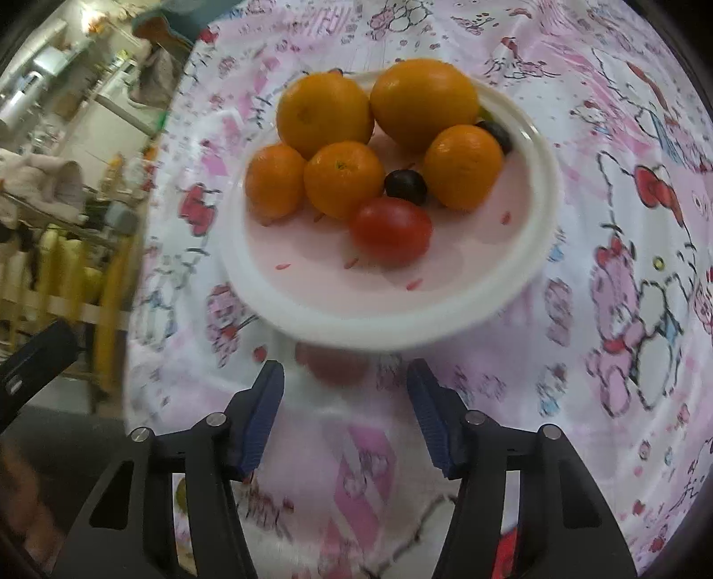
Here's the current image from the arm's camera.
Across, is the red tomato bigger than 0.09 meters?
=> no
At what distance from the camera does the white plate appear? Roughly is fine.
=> 0.09 meters
